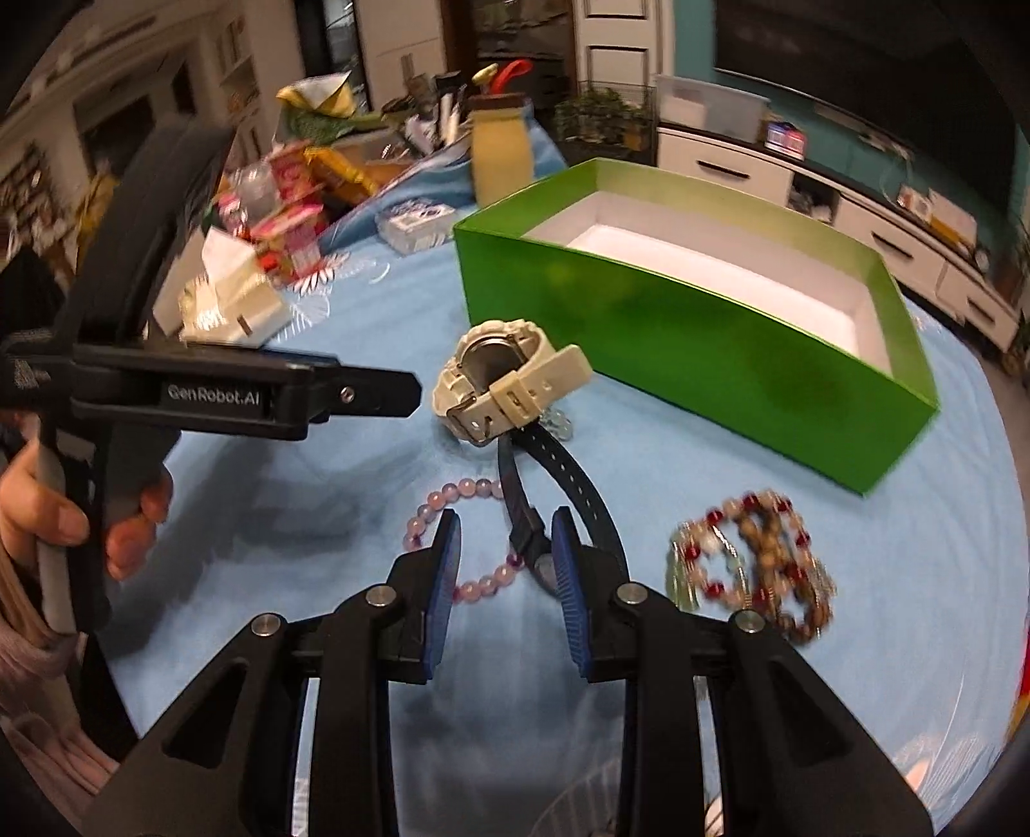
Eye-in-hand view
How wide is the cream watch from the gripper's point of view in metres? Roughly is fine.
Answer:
0.06 meters
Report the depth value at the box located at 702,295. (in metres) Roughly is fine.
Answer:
0.15 meters
